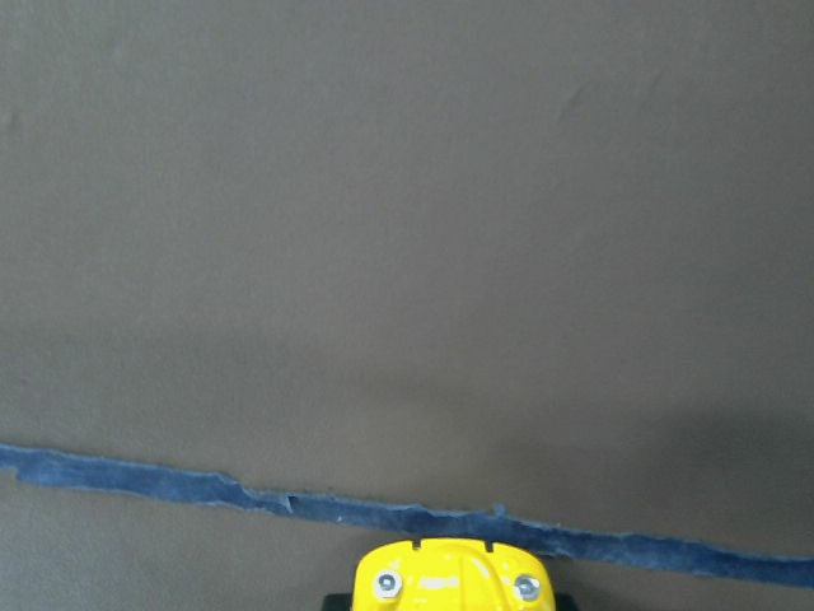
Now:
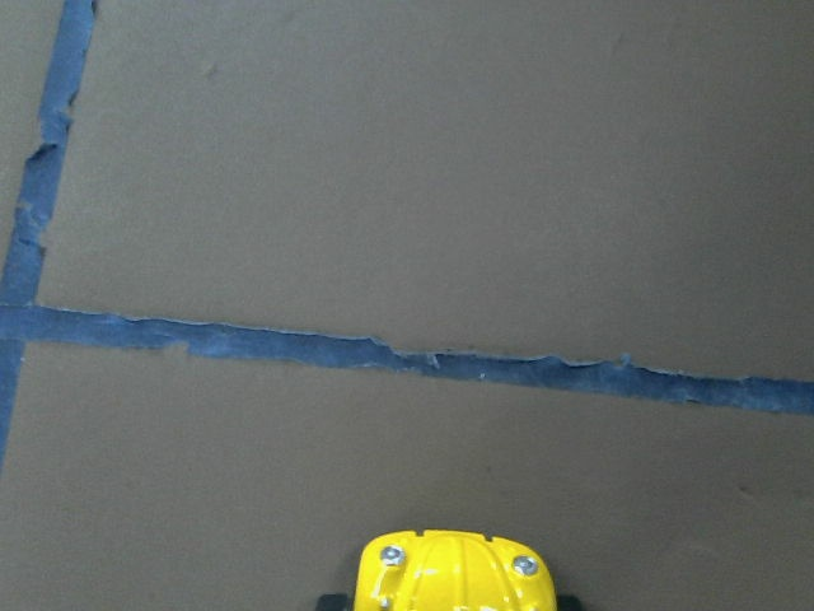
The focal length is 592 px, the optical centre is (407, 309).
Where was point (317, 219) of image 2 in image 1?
[157, 337]
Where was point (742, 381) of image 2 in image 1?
[622, 537]
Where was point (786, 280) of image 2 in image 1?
[703, 434]
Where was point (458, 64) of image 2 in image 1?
[344, 133]
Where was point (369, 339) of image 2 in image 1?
[216, 476]
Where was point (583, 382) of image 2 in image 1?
[448, 530]
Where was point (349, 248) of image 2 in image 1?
[195, 374]
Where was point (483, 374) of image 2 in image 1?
[341, 518]
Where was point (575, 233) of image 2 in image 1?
[466, 368]
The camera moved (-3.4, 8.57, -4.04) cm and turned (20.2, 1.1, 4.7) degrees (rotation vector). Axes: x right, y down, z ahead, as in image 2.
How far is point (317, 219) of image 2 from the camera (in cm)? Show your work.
Match in image 1: (157, 337)
Lens distortion: small
Without the rotation = (157, 337) rotated by (-20.2, -1.1, -4.7) degrees = (132, 584)
Parallax in y = 584 − 219 = 365 px
Pixels from centre = 584 − 309 = 275 px
Depth = (focal length × move down − pixels from centre × move ahead) ÷ parallax = (592 × 8.57 − 275 × (-4.04)) ÷ 365 = (5073.44 − (-1111)) ÷ 365 = 6184.44 ÷ 365 = 16.9 cm
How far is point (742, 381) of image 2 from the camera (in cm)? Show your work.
Match in image 1: (622, 537)
Lens distortion: small
Without the rotation = (622, 537) rotated by (-20.2, -1.1, -4.7) degrees = (689, 800)
Parallax in y = 800 − 381 = 419 px
Pixels from centre = 800 − 309 = 491 px
Depth = (focal length × move down − pixels from centre × move ahead) ÷ parallax = (592 × 8.57 − 491 × (-4.04)) ÷ 419 = (5073.44 − (-1983.64)) ÷ 419 = 7057.08 ÷ 419 = 16.8 cm
